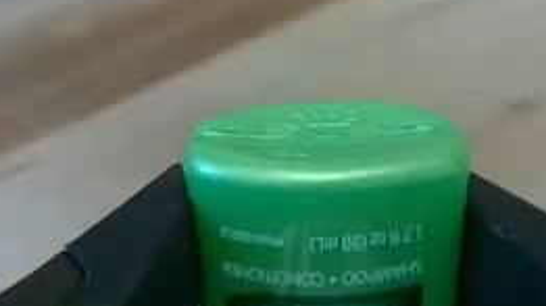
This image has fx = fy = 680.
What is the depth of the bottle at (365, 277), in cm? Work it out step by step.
Actual size ≈ 3.3 cm
Edge pixels: (203, 277), (455, 277)
Apparent size = 455 - 203 = 252 px
Depth = focal length × actual size / apparent size = 680 × 3.3 / 252 = 8.9 cm
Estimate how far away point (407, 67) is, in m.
0.12
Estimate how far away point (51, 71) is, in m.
0.12
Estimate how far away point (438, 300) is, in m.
0.09
